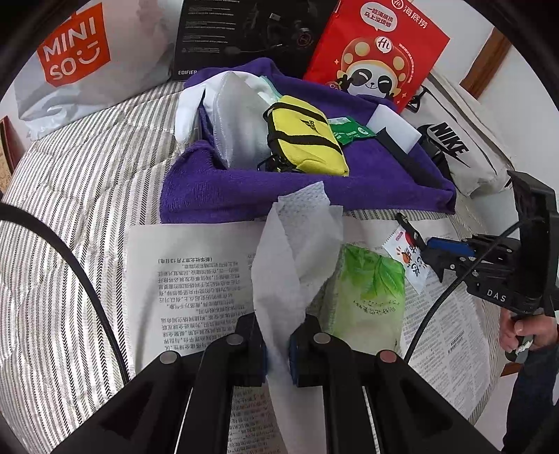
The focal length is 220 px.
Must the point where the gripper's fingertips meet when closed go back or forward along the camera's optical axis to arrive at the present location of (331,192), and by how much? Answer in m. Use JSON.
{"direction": "forward", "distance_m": 0.019}

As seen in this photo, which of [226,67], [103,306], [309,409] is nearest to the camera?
[309,409]

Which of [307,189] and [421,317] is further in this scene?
[421,317]

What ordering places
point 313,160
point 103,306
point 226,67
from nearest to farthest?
point 103,306 → point 313,160 → point 226,67

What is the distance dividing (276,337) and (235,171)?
0.09m

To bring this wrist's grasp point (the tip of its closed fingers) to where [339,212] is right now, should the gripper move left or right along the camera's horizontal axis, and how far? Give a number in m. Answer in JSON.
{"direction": "right", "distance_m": 0.038}

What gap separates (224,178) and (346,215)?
11.1 cm

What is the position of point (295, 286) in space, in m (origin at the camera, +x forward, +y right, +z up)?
(0.082, 0.007, -0.017)

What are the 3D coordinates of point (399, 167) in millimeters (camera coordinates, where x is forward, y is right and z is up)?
(261, 178, 109)

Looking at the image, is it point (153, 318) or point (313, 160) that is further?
point (313, 160)

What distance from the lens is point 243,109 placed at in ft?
0.50

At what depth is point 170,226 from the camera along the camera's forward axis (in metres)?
0.13

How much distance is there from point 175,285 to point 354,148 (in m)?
0.25

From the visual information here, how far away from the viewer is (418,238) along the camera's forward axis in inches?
7.78

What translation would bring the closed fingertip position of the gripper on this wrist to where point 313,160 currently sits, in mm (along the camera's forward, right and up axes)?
(12, 27, 93)

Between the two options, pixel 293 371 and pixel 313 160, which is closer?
pixel 293 371

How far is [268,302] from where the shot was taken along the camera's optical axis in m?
0.08

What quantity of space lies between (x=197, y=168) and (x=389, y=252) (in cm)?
17.0

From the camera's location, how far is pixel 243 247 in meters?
0.14

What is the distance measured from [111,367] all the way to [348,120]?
383 millimetres

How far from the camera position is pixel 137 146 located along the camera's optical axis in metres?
0.16

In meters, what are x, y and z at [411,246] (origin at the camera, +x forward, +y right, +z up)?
(0.190, 0.140, -0.004)

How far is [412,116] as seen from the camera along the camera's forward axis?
331mm

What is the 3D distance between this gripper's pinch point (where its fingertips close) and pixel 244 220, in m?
0.06

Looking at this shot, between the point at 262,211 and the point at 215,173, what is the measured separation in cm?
4.5

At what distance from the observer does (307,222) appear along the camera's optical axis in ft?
0.37

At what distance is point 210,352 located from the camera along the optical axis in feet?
0.23
